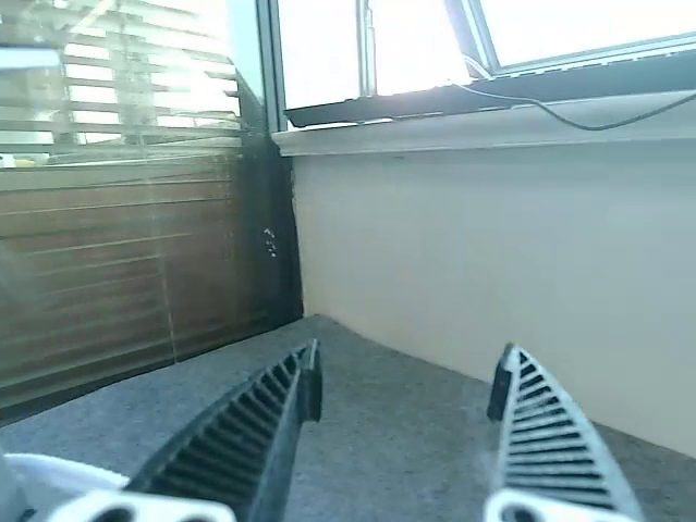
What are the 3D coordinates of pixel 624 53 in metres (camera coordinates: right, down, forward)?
(0.423, -0.318, 0.744)

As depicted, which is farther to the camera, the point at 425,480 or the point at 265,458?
the point at 425,480

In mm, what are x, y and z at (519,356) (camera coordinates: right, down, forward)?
(41, 23, 116)

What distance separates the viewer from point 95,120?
579mm

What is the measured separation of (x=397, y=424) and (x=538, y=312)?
0.548 ft

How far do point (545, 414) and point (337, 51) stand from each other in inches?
29.19

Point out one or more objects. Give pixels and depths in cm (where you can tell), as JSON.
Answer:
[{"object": "window", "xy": [327, 44]}, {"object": "cream wall", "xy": [466, 239], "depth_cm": 49.6}]

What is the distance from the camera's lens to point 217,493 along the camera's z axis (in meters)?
0.081

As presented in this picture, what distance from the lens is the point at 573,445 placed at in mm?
87

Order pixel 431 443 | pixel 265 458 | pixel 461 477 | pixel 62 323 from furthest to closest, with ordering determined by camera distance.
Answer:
pixel 62 323
pixel 431 443
pixel 461 477
pixel 265 458

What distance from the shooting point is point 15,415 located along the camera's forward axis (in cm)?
56.8

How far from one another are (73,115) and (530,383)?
0.607m

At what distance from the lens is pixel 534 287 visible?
45.0 cm

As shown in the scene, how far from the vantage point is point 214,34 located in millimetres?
652

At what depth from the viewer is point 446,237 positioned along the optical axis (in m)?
0.516

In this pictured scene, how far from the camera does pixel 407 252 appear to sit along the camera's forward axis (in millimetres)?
565

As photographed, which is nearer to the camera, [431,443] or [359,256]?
[431,443]

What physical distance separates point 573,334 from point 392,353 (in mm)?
223
